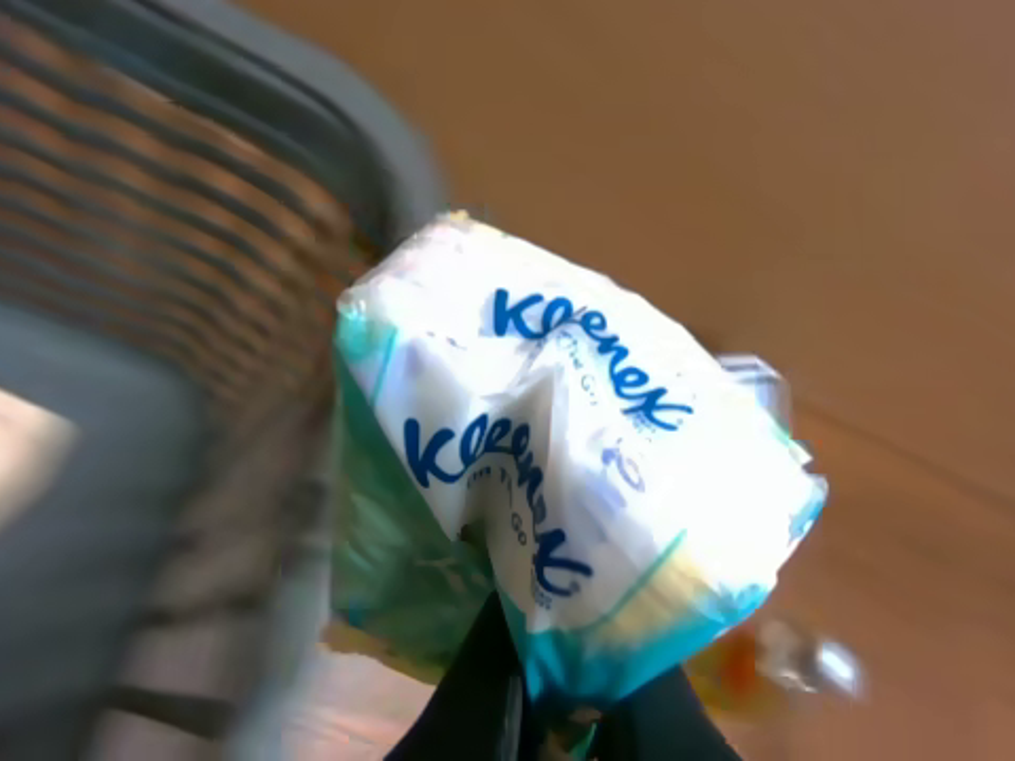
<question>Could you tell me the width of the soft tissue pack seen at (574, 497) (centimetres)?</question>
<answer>around 5.7 centimetres</answer>
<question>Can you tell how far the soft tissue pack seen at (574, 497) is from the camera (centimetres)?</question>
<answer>around 6.9 centimetres</answer>
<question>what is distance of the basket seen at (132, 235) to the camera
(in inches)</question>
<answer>around 12.4 inches</answer>
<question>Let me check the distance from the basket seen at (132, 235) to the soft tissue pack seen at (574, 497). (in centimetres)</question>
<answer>around 32.5 centimetres</answer>
